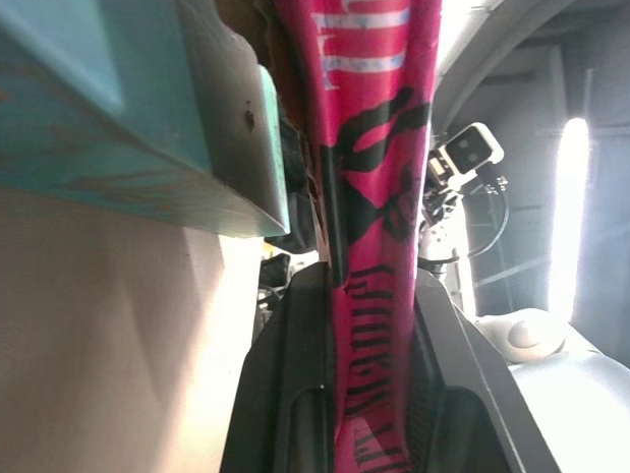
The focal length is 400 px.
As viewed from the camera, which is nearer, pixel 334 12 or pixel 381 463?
pixel 334 12

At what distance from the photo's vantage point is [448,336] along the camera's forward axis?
6.3cm

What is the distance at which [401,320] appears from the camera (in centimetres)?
6.6

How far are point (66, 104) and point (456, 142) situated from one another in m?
0.399

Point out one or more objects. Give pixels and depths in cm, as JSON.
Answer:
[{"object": "pink cover", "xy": [378, 299], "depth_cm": 6.7}]

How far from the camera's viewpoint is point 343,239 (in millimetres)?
62

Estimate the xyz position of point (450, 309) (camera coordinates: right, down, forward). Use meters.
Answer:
(0.023, 0.013, 0.068)

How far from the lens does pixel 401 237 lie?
63 mm

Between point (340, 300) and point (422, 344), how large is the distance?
0.58 inches

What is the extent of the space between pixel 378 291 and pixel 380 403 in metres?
0.023

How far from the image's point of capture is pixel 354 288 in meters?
0.066

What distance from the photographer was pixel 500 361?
6.4 cm

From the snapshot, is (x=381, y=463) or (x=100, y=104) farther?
(x=381, y=463)

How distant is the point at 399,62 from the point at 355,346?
46 mm

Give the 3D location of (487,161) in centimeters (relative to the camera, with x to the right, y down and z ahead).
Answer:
(17.0, -7.5, 39.5)

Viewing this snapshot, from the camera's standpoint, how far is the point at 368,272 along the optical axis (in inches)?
2.56

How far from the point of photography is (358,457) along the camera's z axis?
0.076m
